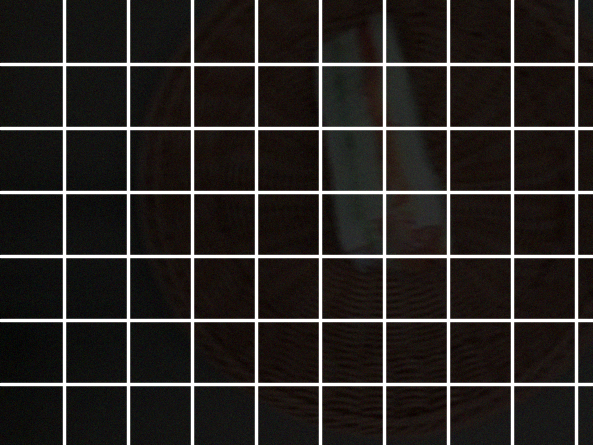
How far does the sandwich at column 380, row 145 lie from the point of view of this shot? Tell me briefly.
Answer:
Looks like 15.2 inches.
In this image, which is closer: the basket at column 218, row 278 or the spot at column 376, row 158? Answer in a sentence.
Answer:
The spot at column 376, row 158 is nearer.
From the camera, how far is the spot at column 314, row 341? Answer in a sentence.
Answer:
The camera is 19.8 inches from the spot at column 314, row 341.
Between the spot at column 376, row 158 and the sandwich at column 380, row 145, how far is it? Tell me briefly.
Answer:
Roughly 0.3 inches.
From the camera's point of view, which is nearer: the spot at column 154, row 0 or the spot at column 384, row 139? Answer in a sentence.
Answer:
The spot at column 384, row 139 is closest.
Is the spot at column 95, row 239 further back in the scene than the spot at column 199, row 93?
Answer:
Yes
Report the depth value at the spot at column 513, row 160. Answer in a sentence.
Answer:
I'd say 17.9 inches.
